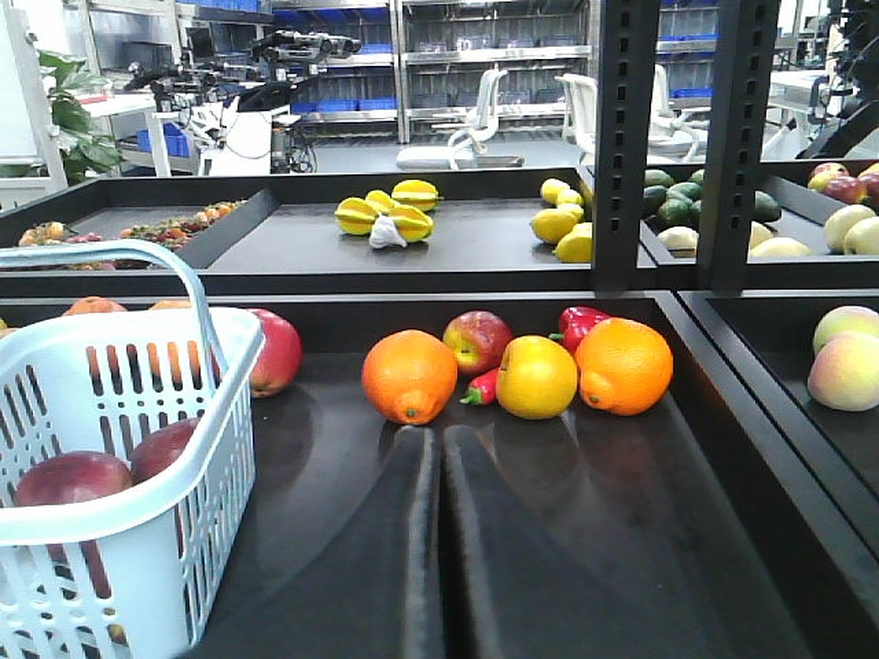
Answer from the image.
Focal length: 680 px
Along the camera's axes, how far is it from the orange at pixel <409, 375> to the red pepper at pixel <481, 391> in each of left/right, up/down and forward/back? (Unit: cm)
7.2 cm to the right, then 2.2 cm down, then 5.0 cm forward
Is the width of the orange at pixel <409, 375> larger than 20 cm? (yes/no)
no
